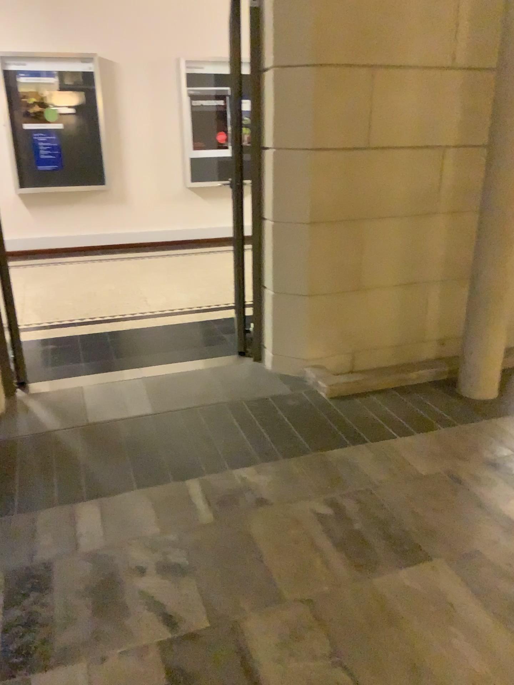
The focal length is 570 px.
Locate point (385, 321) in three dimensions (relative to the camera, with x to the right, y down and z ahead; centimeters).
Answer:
(80, -9, 350)

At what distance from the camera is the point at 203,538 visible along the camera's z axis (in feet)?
6.88

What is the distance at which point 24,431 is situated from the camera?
280cm

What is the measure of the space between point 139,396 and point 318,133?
1.72 metres

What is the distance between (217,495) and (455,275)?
2.14 m

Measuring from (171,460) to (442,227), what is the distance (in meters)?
2.12

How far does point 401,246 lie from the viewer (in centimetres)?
337

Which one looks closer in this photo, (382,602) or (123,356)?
(382,602)

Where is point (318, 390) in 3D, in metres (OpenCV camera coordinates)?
(0.36, 0.32, 3.22)

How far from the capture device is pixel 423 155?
3209mm

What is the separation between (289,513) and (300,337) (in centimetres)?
132

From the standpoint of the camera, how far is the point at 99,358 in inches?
146

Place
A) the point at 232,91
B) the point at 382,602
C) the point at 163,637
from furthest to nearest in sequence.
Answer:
the point at 232,91, the point at 382,602, the point at 163,637

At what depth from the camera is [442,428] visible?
2859 mm

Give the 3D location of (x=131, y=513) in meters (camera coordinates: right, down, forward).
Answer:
(-0.49, 0.70, 2.22)

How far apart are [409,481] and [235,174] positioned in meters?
2.03

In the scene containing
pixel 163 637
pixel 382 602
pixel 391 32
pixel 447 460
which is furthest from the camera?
pixel 391 32

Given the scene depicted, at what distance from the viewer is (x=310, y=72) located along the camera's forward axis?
2.85 meters

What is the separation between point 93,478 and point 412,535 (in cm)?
133

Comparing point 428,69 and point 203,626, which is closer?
point 203,626

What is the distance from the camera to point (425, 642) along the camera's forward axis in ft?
5.50

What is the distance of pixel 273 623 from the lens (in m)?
1.74

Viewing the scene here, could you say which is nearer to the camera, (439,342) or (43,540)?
(43,540)
